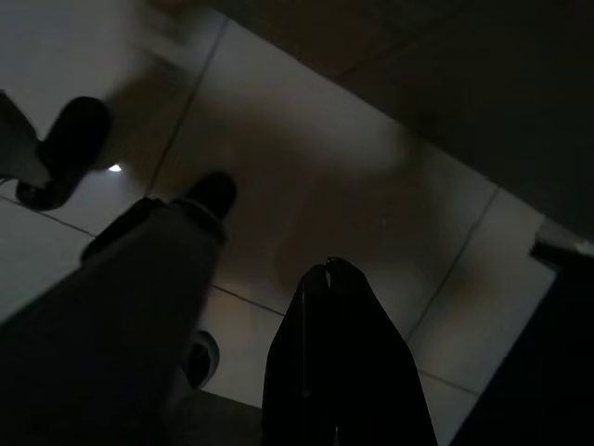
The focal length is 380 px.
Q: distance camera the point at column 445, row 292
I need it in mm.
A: 711 millimeters
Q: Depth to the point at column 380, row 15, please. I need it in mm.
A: 320 millimeters
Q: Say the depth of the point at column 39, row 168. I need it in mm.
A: 490 millimeters
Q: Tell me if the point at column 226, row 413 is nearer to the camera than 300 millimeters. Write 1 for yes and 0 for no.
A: 0
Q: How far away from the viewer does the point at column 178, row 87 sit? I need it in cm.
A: 57 centimeters
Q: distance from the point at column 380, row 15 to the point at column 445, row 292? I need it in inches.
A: 22 inches
